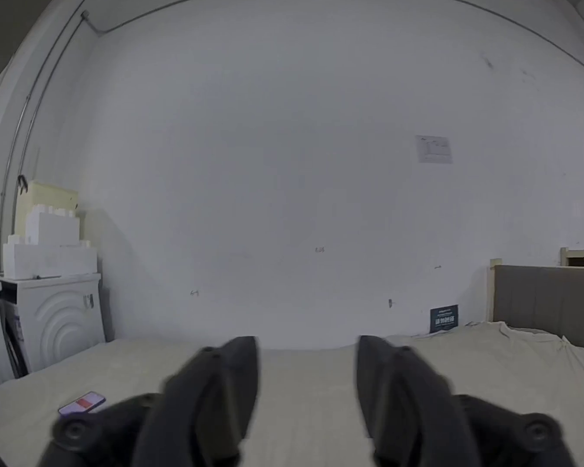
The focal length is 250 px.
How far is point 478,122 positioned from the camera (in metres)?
1.147

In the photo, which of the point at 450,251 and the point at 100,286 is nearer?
the point at 450,251

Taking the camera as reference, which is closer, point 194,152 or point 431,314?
point 431,314

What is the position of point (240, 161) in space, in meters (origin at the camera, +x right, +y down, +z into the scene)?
(-0.268, -0.371, 1.219)

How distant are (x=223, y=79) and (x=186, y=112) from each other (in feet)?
0.985

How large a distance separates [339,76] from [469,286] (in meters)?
1.394

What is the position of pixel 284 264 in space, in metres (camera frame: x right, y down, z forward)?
(-0.035, 0.147, 1.167)

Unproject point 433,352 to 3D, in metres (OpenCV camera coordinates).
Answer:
(0.557, 0.483, 0.803)

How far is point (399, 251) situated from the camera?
1.134 m

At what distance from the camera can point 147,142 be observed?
1.274 meters

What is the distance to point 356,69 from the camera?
1.218 m

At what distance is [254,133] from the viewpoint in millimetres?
1225

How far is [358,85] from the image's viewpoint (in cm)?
120.9

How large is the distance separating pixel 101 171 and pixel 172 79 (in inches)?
30.09

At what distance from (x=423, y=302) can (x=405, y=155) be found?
775mm

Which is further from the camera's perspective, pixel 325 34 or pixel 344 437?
pixel 325 34

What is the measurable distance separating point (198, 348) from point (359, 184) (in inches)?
44.52

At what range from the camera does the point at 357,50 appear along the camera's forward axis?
1228 mm

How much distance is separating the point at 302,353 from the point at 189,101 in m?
1.508

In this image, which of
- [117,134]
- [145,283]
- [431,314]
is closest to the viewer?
[431,314]

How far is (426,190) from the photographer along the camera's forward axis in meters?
1.145

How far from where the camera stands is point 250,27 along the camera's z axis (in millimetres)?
1294

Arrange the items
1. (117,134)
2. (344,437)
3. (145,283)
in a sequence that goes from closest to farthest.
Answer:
(344,437) → (145,283) → (117,134)
